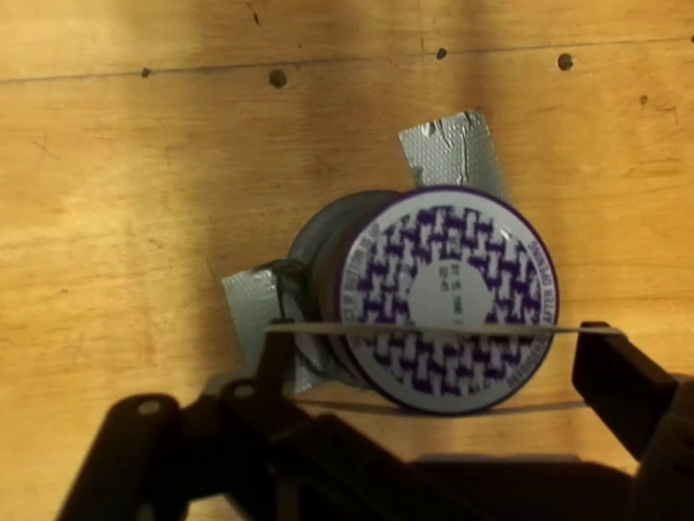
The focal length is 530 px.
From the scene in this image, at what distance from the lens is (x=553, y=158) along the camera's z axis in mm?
299

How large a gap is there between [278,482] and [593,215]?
26.2 cm

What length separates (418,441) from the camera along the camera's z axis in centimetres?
29.1

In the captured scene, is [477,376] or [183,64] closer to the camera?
[477,376]

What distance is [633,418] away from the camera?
131 millimetres

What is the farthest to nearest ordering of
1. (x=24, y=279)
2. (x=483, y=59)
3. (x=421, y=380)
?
(x=483, y=59) > (x=24, y=279) > (x=421, y=380)

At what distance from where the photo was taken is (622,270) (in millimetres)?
301

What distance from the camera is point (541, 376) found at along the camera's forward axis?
0.972ft

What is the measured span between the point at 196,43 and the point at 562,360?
26.4 cm

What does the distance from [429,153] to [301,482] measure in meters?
0.23

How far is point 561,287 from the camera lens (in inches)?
11.73

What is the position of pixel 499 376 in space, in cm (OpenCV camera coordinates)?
(4.4, 3.4, 15.4)

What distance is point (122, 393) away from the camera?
0.28m

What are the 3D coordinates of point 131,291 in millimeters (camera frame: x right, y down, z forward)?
(-114, 16, 277)

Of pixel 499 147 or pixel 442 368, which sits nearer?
pixel 442 368

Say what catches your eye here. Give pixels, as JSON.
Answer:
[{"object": "pale rubber band", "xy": [443, 331]}]

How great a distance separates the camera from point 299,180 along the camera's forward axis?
0.29 m

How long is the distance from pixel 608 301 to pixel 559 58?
13.9 cm
